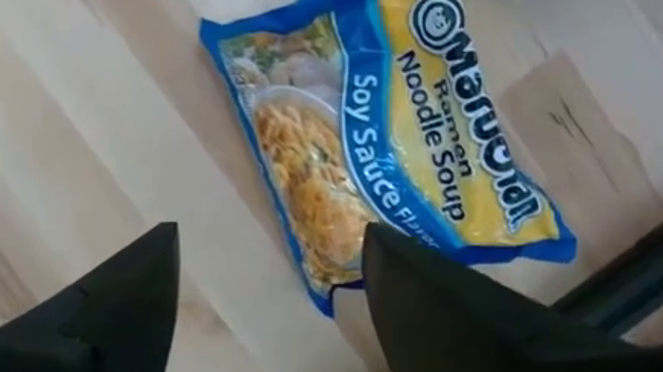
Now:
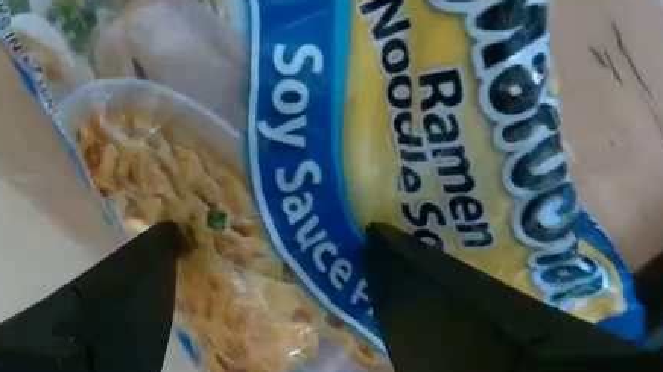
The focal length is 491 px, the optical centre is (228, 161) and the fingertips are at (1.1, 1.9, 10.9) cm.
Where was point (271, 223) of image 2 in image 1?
[350, 162]
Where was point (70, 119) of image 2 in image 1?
[254, 106]
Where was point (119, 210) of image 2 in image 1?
[271, 157]
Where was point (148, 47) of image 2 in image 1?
[296, 74]
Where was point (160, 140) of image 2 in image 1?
[297, 117]
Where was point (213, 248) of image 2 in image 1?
[319, 175]
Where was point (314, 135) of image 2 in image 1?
[373, 115]
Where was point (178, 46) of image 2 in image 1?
[310, 74]
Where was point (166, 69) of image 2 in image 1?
[304, 83]
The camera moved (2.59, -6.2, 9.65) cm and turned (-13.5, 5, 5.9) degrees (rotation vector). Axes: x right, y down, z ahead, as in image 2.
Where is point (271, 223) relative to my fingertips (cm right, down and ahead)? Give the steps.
In image 1: (350, 162)
Lens distortion: small
With the camera's turn undone = (350, 162) rotated by (13.5, -5, -5.9) degrees = (302, 35)
Parallax in y = 35 - 223 = -188 px
Pixels from centre = 35 - 161 = -126 px
Depth = (focal length × move down - pixels from centre × move ahead) / parallax = (491 × (-6.2) - (-126) × 9.65) / (-188) = (-3044.2 - (-1215.9)) / (-188) = -1828.3 / (-188) = 9.7 cm
Right of the camera = (x - centre x) × depth / focal length = (271 - 228) × 9.7 / 491 = 0.8 cm
Down from the camera = (y - centre y) × depth / focal length = (223 - 161) × 9.7 / 491 = 1.2 cm
Offset = (right, down, depth) - fingertips = (0.8, 1.2, 9.7) - (1.1, 1.9, 10.9) = (-0.3, -0.7, -1.2) cm
Between the fingers? maybe
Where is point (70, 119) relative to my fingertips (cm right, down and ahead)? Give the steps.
In image 1: (254, 106)
Lens distortion: small
With the camera's turn undone = (254, 106) rotated by (13.5, -5, -5.9) degrees = (199, -17)
Parallax in y = -17 - 119 = -136 px
Pixels from centre = -17 - 161 = -178 px
Depth = (focal length × move down - pixels from centre × move ahead) / parallax = (491 × (-6.2) - (-178) × 9.65) / (-136) = (-3044.2 - (-1717.7)) / (-136) = -1326.5 / (-136) = 9.8 cm
Right of the camera = (x - centre x) × depth / focal length = (70 - 228) × 9.8 / 491 = -3.2 cm
Down from the camera = (y - centre y) × depth / focal length = (119 - 161) × 9.8 / 491 = -0.8 cm
Offset = (right, down, depth) - fingertips = (-3.2, -0.8, 9.8) - (1.1, 1.9, 10.9) = (-4.3, -2.7, -1.1) cm
Between the fingers? no
